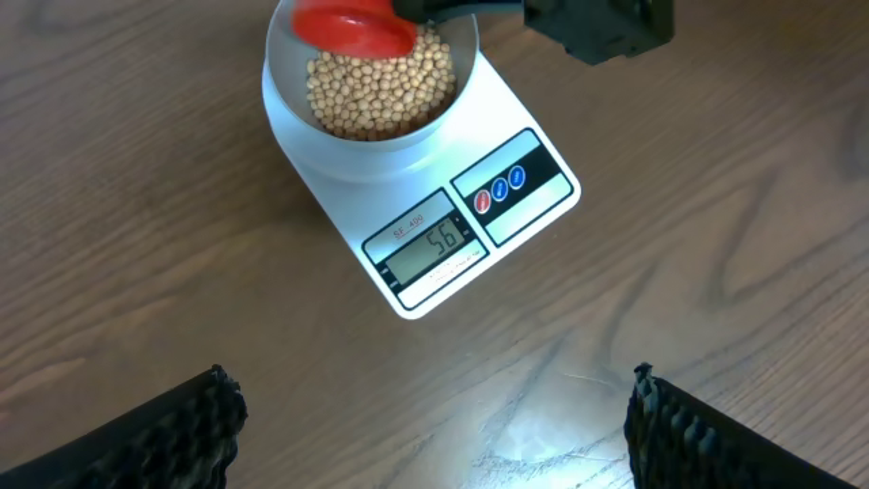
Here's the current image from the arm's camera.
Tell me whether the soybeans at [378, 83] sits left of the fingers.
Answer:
yes
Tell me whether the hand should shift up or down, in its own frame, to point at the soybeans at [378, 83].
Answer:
It's up.
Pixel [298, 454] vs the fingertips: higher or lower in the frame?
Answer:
In the frame, pixel [298, 454] appears lower than the fingertips.
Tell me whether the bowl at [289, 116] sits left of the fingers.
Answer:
yes
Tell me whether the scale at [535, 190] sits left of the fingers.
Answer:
no
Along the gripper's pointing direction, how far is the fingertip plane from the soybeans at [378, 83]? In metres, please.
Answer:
The soybeans at [378, 83] is 0.222 m ahead.
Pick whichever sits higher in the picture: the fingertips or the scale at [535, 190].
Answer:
In the picture, the scale at [535, 190] appears higher than the fingertips.
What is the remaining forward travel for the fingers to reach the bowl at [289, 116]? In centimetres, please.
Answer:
18.9 cm or so.
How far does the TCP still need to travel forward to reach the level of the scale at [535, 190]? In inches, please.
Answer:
8.5 in ahead.
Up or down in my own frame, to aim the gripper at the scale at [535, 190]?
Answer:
You'd move down.
